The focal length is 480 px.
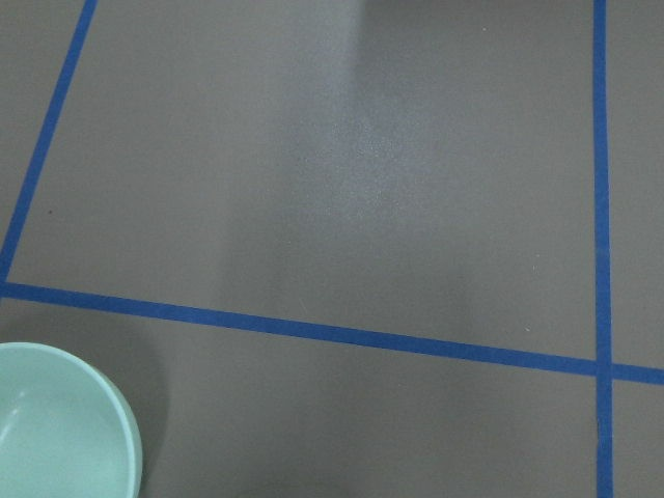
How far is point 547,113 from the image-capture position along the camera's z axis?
1.148ft

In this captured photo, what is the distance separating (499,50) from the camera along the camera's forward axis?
36.3 centimetres

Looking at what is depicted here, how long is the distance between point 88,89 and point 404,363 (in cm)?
29.9

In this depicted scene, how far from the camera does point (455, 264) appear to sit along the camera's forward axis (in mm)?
322

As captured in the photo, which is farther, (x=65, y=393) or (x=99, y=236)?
(x=99, y=236)

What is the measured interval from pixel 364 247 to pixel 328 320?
55 millimetres

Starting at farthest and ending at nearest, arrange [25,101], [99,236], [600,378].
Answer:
[25,101], [99,236], [600,378]

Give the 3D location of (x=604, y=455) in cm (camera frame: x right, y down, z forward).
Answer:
(16.8, 12.9, 29.4)

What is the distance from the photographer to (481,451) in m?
0.294

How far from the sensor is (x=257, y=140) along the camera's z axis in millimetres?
343

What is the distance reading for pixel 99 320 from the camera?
1.021ft

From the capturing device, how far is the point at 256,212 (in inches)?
13.00

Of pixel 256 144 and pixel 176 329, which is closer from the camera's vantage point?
pixel 176 329

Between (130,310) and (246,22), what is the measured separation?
231 millimetres

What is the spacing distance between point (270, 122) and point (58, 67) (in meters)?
0.166

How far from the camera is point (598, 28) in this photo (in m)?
0.368

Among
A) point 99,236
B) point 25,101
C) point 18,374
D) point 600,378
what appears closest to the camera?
point 18,374

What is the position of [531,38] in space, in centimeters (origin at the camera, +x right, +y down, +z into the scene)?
(15.2, -15.9, 36.5)

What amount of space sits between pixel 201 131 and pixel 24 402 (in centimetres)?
20.7

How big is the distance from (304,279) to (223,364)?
7.5 cm

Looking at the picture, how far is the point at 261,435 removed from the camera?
11.60 inches

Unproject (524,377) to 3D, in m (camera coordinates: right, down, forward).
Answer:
(0.122, 0.083, 0.305)

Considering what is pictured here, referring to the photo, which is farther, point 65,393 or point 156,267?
point 156,267
